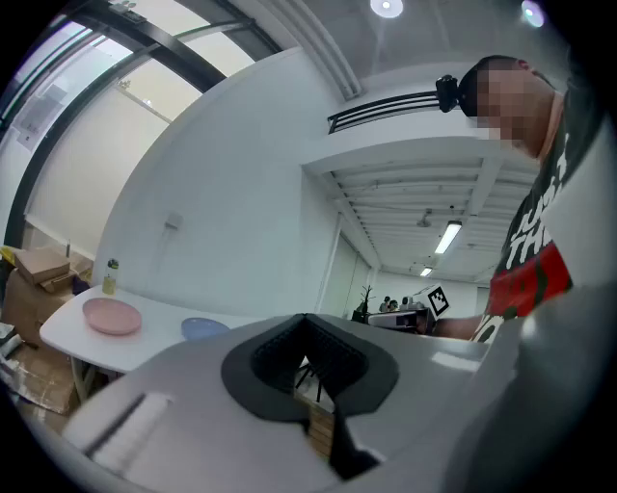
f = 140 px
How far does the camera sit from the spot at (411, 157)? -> Approximately 99.4 centimeters
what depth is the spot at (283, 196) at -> Approximately 136.7 centimeters
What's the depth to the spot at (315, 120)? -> Approximately 166.0 centimeters
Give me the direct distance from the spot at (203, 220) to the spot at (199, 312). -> Approximately 59.3 centimeters
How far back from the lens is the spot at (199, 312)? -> Approximately 73.5 centimeters
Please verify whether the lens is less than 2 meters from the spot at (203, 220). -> Yes
